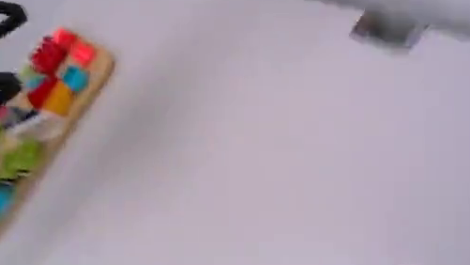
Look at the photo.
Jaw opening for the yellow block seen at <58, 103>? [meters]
Somewhere near 0.037 m.

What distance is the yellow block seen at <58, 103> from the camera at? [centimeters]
61.0 cm, roughly.

